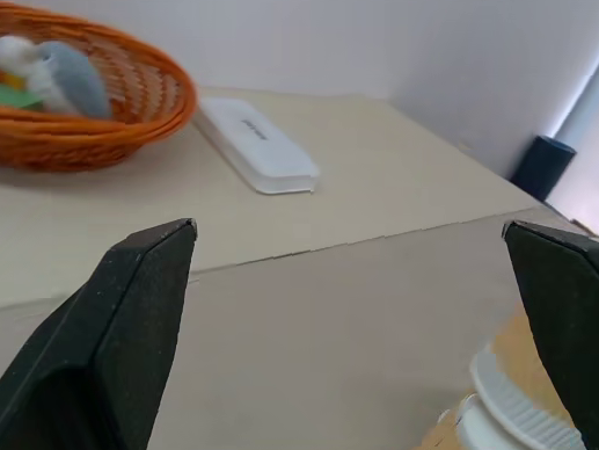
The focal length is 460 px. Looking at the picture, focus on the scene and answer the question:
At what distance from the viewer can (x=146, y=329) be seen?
2.92 inches

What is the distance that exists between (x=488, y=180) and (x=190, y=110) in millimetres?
532

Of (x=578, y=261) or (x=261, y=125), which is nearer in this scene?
(x=578, y=261)

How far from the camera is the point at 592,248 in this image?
0.076m

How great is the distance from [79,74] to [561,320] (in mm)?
428

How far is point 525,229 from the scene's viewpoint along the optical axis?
96 millimetres

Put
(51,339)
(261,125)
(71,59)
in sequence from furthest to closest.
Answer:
1. (261,125)
2. (71,59)
3. (51,339)

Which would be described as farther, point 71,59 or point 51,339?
point 71,59

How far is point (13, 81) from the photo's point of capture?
0.384 metres

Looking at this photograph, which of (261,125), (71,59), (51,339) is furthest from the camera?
(261,125)

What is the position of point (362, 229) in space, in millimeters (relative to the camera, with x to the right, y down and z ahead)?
(66, 4, 479)

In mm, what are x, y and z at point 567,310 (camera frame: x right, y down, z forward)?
(47, 15, 79)

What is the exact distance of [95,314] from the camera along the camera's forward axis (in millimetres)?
65

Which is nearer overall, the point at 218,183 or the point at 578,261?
the point at 578,261

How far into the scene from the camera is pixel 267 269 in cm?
37.5

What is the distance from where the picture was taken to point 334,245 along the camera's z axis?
437 millimetres

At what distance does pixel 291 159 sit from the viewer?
1.708ft

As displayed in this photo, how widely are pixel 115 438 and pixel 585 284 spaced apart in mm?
76

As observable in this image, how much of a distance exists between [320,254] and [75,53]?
0.285 metres

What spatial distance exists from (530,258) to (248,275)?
0.285 metres

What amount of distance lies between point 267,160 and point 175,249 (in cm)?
41.6

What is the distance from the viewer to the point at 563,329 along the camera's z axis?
0.264 ft

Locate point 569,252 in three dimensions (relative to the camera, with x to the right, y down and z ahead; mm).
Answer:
(47, 5, 78)
